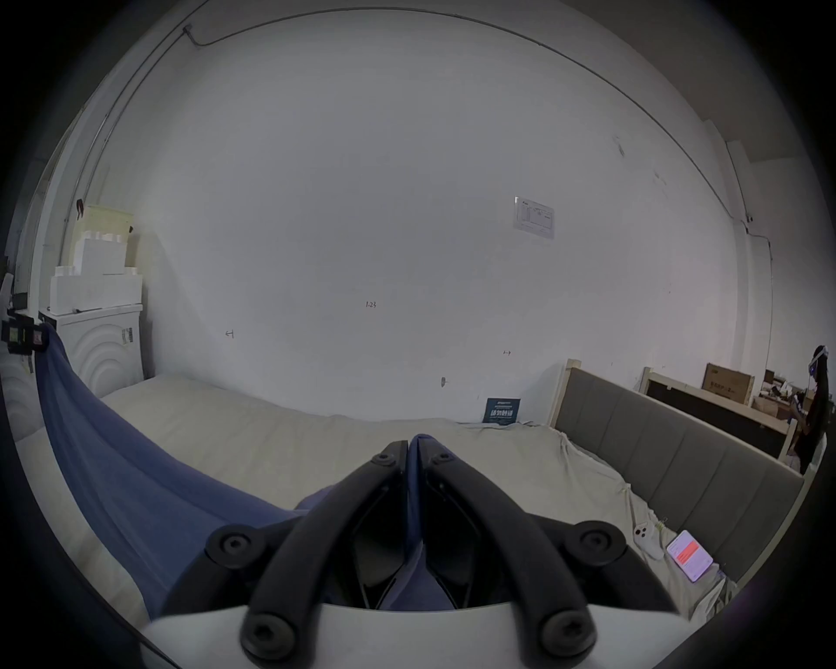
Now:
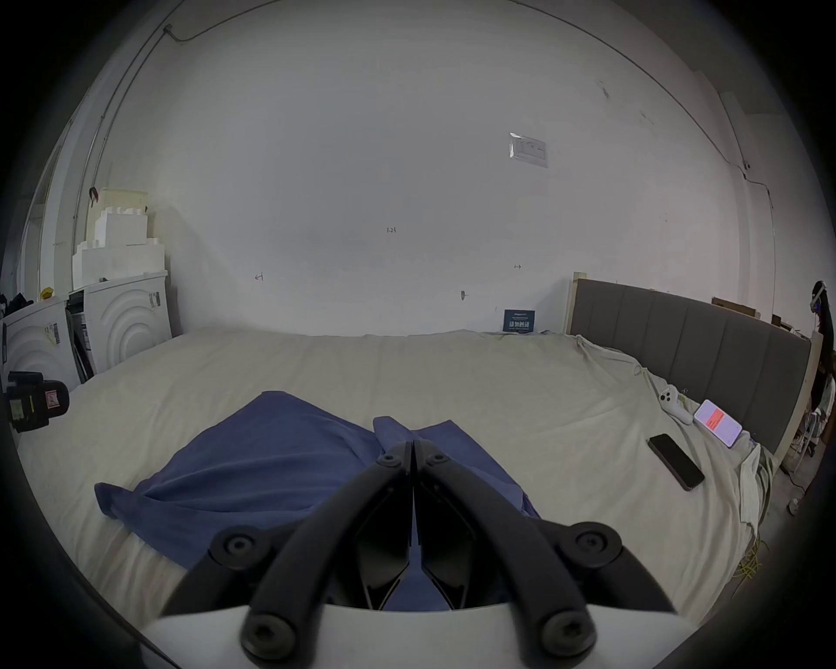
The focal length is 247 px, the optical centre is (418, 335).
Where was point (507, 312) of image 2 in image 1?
[490, 401]
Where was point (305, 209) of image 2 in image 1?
[282, 269]
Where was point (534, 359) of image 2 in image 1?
[508, 474]
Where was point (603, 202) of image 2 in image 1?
[608, 279]
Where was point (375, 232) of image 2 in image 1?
[354, 306]
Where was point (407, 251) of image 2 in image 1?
[386, 331]
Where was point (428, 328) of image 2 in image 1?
[402, 413]
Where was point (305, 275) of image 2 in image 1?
[276, 341]
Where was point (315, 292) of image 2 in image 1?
[285, 361]
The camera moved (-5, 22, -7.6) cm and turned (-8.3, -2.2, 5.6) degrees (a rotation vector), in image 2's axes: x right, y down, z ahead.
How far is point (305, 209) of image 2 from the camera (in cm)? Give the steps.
Match in image 1: (282, 269)
Lens distortion: too large to triangulate
Depth: about 94.5 cm
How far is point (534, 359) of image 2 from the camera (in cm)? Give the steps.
Match in image 1: (508, 474)
Lens distortion: too large to triangulate
Depth: about 77.6 cm
